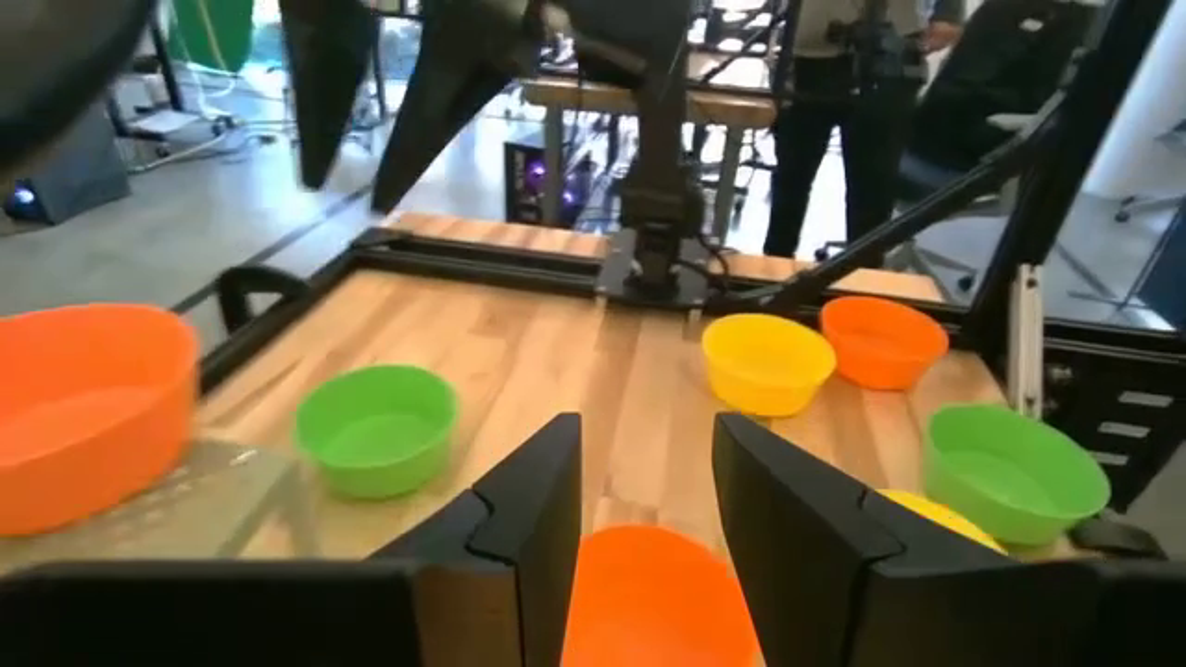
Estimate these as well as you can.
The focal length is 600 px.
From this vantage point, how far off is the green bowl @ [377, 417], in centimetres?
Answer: I'd estimate 51.0 cm.
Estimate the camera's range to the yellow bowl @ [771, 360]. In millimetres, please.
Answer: Estimated at 607 mm.
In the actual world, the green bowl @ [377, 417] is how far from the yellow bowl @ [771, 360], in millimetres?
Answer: ~379 mm
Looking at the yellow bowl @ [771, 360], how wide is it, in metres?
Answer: Close to 0.121 m.
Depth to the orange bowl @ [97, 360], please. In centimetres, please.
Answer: Close to 28.4 cm.
